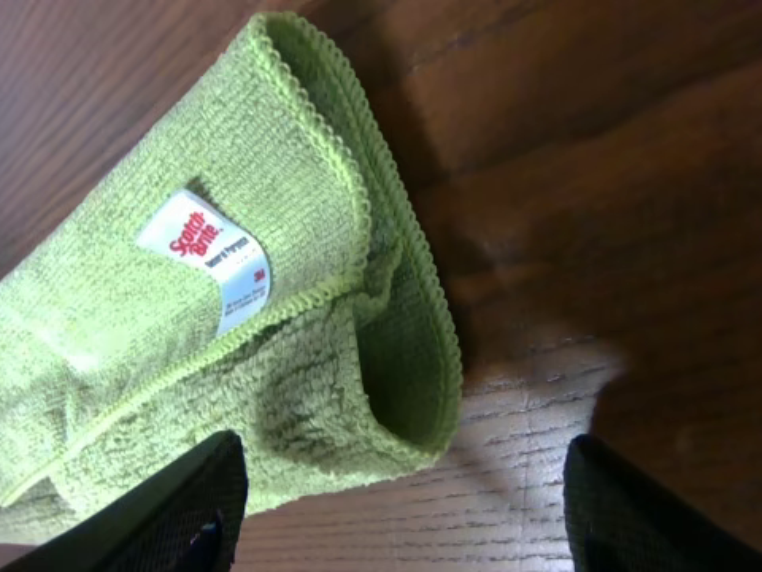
**In this picture, the little white tag is left of the gripper or right?**
left

**Is the cloth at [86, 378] positioned to the left or right of the gripper in this frame?**
left

**How far forward until the jaws are level with the cloth? A rough figure will do.**
roughly 3 inches

